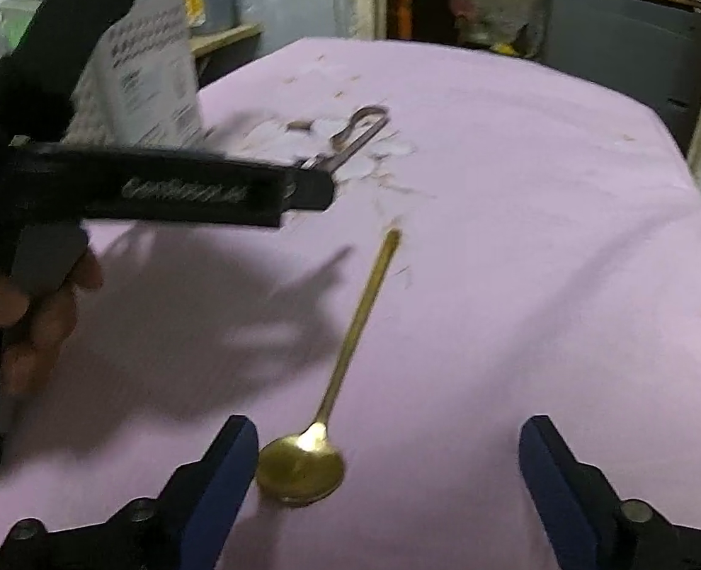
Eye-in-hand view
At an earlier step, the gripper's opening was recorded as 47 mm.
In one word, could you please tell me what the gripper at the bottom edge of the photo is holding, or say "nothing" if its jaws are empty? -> Nothing
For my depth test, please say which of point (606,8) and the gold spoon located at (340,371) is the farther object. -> point (606,8)
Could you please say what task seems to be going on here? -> Picking up an item of cutlery
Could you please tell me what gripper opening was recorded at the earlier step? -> 47 mm
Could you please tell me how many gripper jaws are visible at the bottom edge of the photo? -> Two jaws
